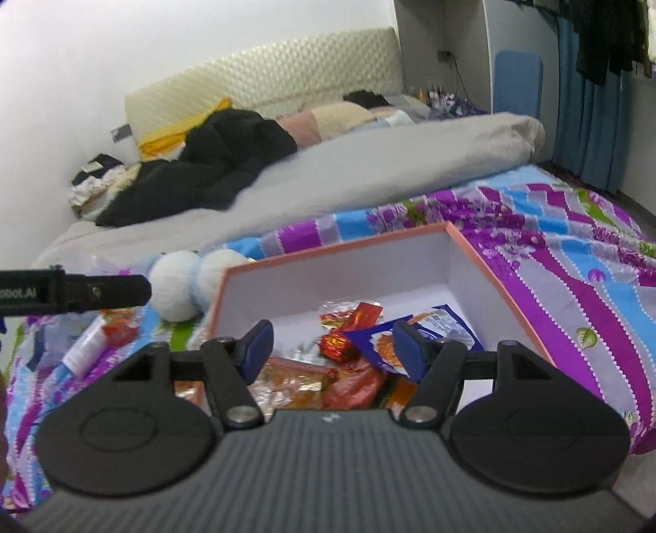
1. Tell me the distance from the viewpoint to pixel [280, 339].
17.5 inches
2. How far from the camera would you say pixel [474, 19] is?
50.2 inches
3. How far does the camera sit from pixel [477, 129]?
32.3 inches
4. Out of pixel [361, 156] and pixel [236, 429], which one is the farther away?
pixel [361, 156]
